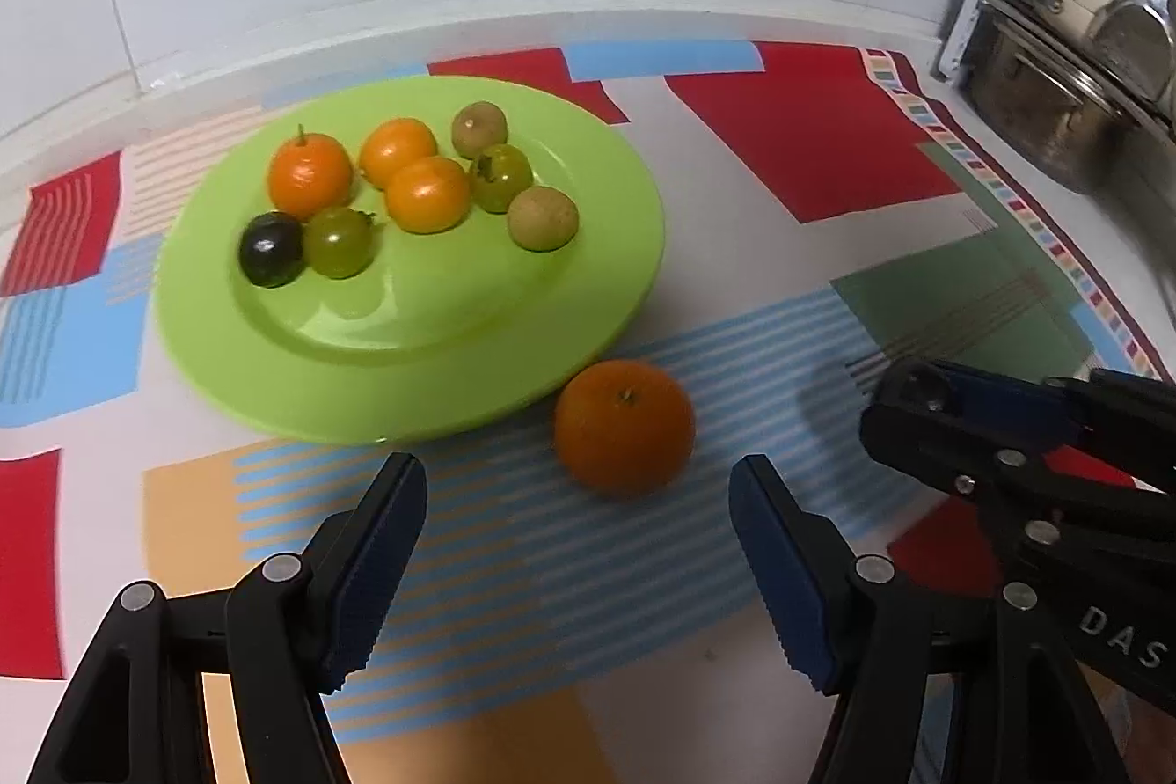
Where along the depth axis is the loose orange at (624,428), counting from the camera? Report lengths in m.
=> ~0.142 m
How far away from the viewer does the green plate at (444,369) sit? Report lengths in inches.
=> ~6.6 in
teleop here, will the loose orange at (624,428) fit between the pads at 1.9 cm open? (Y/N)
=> N
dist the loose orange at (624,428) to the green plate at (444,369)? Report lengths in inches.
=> ~2.5 in
